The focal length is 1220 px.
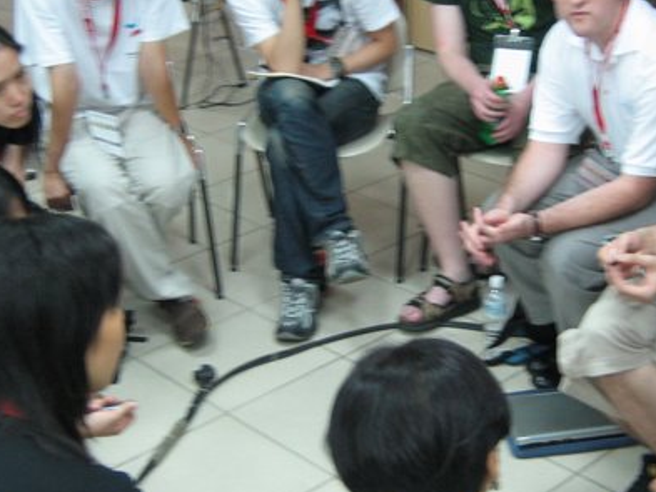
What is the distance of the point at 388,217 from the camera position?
162 inches

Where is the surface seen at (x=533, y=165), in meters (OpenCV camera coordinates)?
(0.53, -0.21, 3.13)

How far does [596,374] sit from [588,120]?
78cm

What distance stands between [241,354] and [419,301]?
531 millimetres

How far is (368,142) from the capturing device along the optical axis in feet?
11.9

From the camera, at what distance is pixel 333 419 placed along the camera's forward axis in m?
1.47

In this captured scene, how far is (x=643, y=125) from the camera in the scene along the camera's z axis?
283 cm

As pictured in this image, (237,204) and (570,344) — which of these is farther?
(237,204)

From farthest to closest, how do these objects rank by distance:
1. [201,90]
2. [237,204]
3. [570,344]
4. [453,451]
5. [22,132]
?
[201,90]
[237,204]
[22,132]
[570,344]
[453,451]

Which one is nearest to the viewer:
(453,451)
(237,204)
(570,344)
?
(453,451)

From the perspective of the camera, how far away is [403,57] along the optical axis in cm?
387

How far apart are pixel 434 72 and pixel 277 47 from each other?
1.83 m

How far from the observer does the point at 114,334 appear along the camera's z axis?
165 cm

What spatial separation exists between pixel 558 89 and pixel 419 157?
1.70 ft

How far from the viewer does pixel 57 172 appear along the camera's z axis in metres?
3.46

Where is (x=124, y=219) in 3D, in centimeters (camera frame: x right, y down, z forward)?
(-56, -7, 340)

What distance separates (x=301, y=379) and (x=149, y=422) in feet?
1.38

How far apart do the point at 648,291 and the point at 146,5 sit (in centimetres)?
180

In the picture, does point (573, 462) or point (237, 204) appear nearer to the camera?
point (573, 462)

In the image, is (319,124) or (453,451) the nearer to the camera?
(453,451)

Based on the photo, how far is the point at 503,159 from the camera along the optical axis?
134 inches

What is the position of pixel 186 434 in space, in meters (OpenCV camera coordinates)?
(-0.35, 0.47, 3.08)

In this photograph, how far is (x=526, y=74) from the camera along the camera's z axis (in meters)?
3.41
